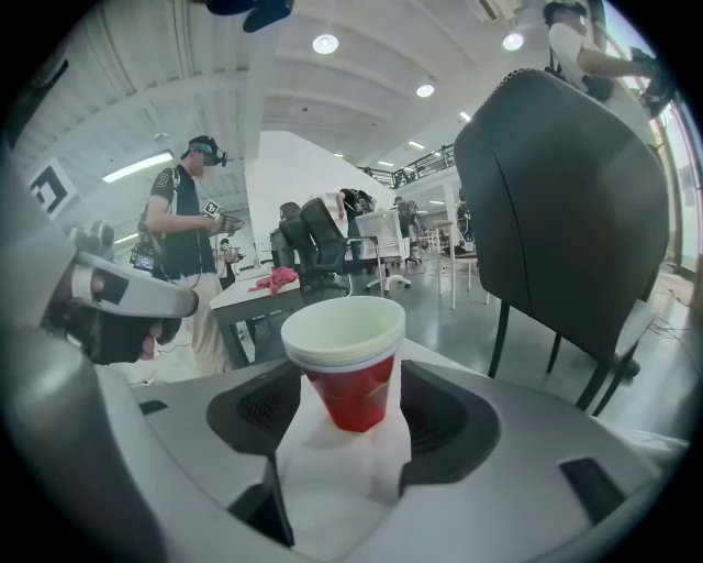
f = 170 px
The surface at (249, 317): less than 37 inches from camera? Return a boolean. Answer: True
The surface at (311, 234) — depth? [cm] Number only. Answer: 155.0
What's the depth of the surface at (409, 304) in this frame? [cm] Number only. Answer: 145.3
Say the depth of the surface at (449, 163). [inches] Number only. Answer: 173.1
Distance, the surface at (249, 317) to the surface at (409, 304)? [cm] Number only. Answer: 126.1
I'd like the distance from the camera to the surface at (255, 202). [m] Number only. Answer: 2.467
